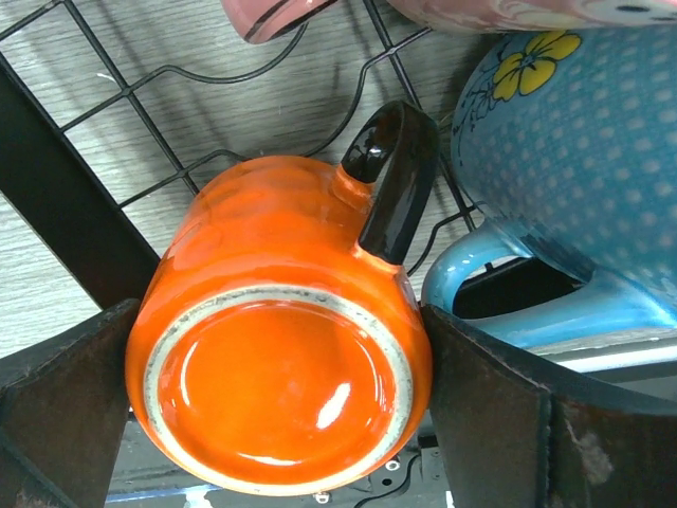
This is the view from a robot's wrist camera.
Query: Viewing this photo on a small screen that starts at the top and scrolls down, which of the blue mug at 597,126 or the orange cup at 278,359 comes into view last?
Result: the orange cup
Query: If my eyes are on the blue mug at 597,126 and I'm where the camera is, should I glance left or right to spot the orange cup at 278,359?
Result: left
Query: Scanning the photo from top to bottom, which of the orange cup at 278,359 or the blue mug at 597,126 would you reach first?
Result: the blue mug
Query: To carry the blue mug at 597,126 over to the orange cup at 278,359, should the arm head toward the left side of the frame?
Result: yes
